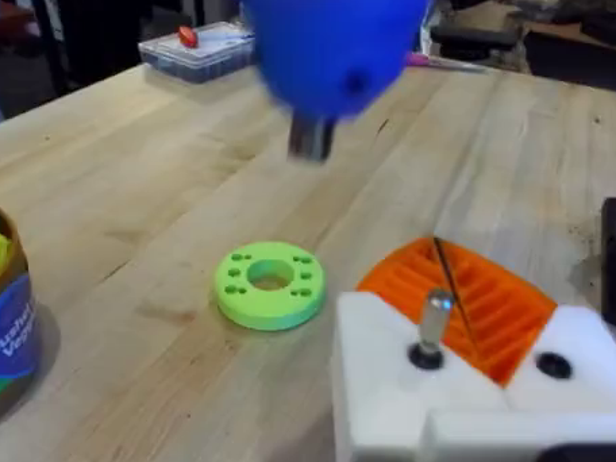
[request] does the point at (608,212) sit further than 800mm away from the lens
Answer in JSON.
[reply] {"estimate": false}
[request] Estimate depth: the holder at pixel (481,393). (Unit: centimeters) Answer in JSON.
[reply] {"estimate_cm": 10.8}
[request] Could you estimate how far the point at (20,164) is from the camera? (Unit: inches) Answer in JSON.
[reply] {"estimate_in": 21.6}
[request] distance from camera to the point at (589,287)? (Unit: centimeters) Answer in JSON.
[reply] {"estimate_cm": 43.1}
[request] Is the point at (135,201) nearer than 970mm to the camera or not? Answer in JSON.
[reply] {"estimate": true}
